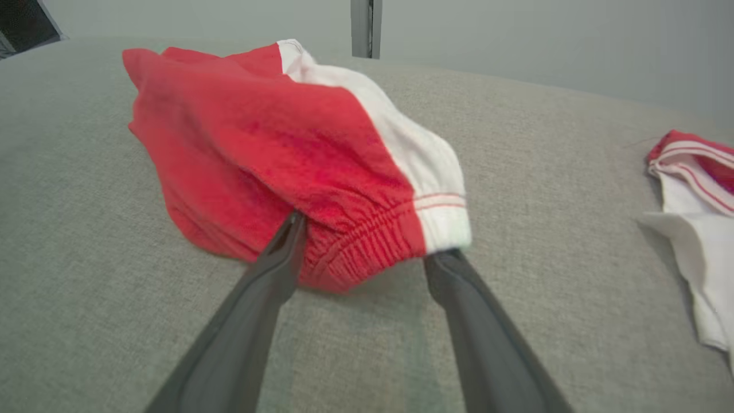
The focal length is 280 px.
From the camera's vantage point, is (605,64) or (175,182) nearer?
(175,182)

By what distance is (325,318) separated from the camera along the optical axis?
0.124 metres

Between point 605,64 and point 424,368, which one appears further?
point 605,64

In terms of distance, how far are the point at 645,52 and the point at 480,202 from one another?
54.2cm

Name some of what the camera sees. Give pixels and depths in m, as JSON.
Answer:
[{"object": "shorts", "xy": [287, 149], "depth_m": 0.113}, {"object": "bunched waistband", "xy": [372, 240], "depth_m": 0.099}]

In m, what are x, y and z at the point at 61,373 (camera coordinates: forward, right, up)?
(0.112, -0.131, -0.073)

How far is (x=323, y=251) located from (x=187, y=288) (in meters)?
0.078

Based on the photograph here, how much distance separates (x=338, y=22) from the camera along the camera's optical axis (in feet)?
1.896

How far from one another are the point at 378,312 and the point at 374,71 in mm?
258

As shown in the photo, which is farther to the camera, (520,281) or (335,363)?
(520,281)

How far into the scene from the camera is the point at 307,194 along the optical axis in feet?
0.342

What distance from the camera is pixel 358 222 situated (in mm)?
102

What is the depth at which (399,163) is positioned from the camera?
0.329 ft

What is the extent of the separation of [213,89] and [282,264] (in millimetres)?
92

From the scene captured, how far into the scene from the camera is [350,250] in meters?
0.103

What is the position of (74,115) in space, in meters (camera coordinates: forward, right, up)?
(0.234, -0.254, 0.077)

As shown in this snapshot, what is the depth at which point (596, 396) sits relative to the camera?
10.3 centimetres

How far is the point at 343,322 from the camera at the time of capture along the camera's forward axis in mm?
123
